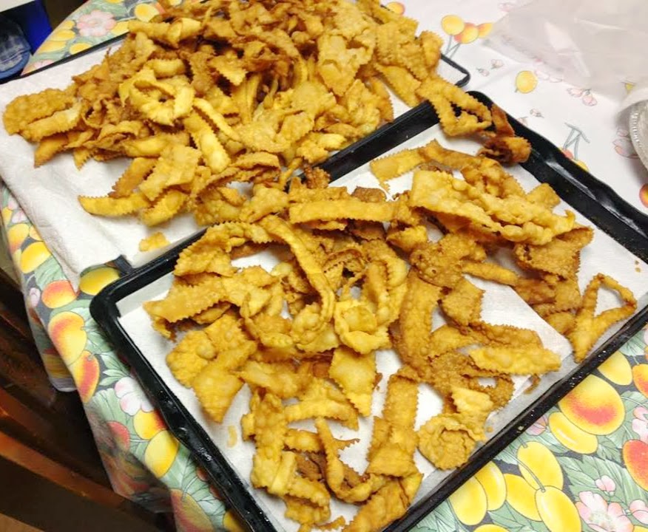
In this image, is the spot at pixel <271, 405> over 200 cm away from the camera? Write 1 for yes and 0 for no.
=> 0
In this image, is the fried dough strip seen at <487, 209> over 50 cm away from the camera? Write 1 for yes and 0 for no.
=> 1
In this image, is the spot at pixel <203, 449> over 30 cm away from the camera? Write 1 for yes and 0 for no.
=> 1
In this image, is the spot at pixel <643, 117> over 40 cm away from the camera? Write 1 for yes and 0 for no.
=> 1
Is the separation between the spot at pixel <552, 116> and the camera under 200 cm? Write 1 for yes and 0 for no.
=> 1
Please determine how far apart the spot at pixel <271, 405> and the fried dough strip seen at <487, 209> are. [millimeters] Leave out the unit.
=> 252
